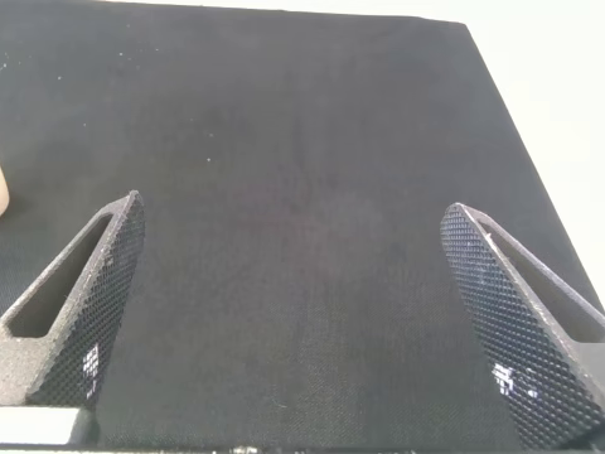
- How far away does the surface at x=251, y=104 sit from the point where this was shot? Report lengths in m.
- That's 0.472 m.
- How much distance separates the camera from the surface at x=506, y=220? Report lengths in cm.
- Maybe 39.9 cm.
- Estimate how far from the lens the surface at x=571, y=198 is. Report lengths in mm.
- Depth: 430 mm.
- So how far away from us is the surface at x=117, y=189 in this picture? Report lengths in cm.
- Around 37.4 cm.
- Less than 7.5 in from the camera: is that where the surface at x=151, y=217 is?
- no
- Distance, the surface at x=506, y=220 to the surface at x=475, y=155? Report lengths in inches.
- Looks like 3.5 in.
